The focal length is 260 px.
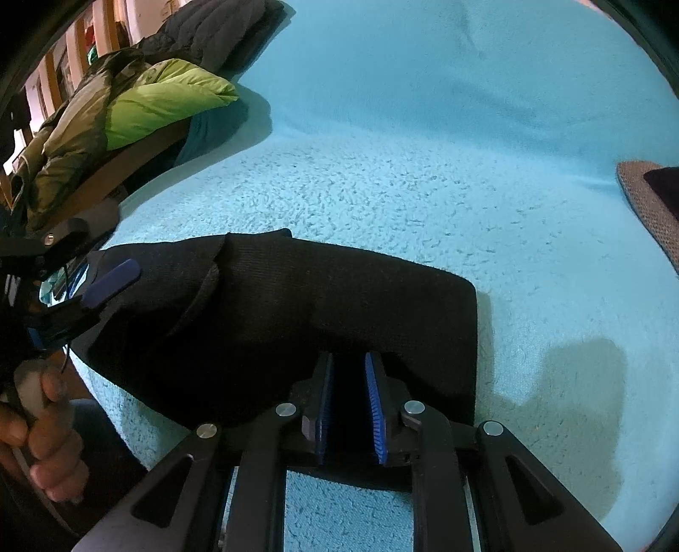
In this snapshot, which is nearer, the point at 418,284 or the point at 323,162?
the point at 418,284

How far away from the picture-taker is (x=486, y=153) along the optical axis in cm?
37.0

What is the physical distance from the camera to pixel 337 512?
9.5cm

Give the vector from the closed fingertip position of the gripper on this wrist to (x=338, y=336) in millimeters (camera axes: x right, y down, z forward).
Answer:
(-5, -14, 2)

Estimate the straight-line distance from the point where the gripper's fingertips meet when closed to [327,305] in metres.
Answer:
0.033

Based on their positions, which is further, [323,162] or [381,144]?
[381,144]

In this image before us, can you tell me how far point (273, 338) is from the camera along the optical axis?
132 millimetres

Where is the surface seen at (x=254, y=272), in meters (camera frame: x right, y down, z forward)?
(-0.055, -0.012, 0.152)

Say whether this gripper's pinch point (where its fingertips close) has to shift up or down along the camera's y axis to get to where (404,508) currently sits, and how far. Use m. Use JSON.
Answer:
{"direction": "down", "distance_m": 0.070}

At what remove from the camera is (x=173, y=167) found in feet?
1.700

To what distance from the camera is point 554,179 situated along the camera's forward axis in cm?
30.1

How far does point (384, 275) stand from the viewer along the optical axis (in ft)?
0.481

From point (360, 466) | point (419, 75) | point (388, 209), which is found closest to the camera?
point (360, 466)

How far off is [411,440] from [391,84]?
549 mm

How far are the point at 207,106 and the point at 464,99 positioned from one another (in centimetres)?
54.0

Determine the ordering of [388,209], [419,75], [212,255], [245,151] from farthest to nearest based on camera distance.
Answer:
[245,151]
[419,75]
[388,209]
[212,255]

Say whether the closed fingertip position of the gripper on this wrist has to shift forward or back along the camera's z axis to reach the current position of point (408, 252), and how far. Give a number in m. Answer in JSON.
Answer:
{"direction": "forward", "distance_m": 0.074}

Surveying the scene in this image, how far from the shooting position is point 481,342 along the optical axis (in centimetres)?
14.7

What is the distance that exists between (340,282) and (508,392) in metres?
0.119

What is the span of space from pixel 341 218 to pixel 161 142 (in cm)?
60.5

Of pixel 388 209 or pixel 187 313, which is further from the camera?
pixel 388 209

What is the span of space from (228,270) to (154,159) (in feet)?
2.062

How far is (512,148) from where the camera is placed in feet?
1.197

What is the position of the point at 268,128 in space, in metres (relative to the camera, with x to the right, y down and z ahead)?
(-0.184, -0.391, 0.522)

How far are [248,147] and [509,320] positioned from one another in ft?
1.911

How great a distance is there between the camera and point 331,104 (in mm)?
446

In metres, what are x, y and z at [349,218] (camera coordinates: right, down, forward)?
(0.004, -0.068, 0.239)
